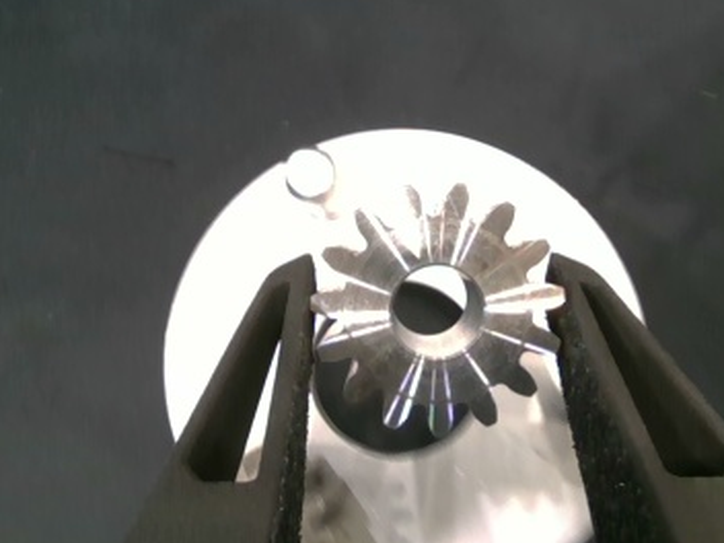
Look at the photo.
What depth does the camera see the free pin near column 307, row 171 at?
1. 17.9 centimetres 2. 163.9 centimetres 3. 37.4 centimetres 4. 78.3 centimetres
1
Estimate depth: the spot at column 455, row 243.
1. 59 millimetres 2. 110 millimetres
2
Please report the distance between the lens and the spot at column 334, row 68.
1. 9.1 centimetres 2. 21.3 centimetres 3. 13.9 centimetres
2
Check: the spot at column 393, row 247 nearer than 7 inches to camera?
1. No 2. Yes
2
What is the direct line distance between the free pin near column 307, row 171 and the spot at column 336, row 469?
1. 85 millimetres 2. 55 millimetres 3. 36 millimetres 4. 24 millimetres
1
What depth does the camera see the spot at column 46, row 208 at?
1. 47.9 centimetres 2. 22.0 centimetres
2
